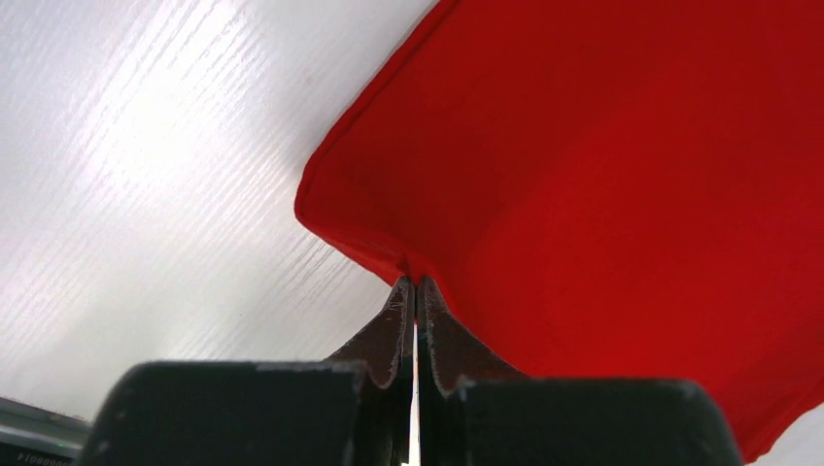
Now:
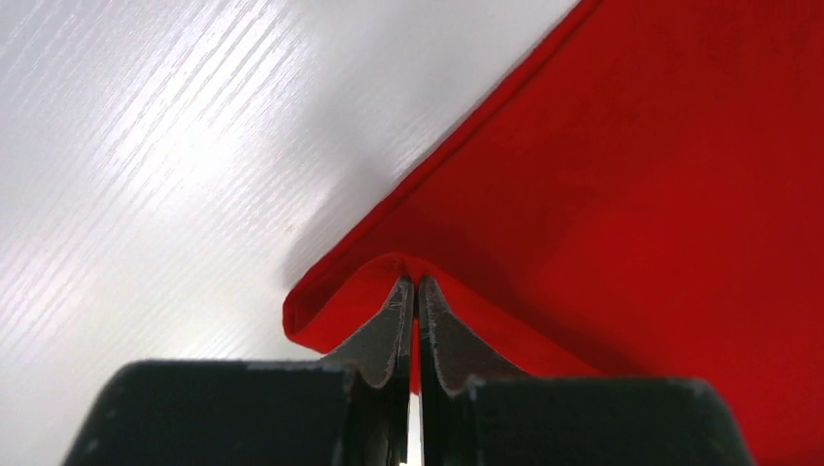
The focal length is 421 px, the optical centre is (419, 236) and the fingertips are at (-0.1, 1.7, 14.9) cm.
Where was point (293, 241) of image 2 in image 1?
[311, 95]
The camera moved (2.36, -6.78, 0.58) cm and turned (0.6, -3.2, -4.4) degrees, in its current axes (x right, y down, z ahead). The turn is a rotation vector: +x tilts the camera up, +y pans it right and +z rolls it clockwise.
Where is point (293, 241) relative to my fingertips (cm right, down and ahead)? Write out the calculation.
Match in image 1: (311, 95)
Lens distortion: small
Without the rotation = (311, 95) rotated by (-0.6, 3.2, 4.4) degrees = (347, 95)
Parallax in y = 95 − 241 = -146 px
Pixels from centre = 95 − 236 = -141 px
Depth = (focal length × move down − pixels from centre × move ahead) ÷ parallax = (421 × (-6.78) − (-141) × 0.58) ÷ (-146) = (-2854.38 − (-81.78)) ÷ (-146) = -2772.6 ÷ (-146) = 19.0 cm
Right of the camera = (x − centre x) × depth ÷ focal length = (293 − 419) × 19.0 ÷ 421 = -5.7 cm
Down from the camera = (y − centre y) × depth ÷ focal length = (241 − 236) × 19.0 ÷ 421 = 0.2 cm
Offset = (right, down, depth) − fingertips = (-5.7, 0.2, 19.0) − (-0.1, 1.7, 14.9) = (-5.6, -1.5, 4.1) cm
Between the fingers? no
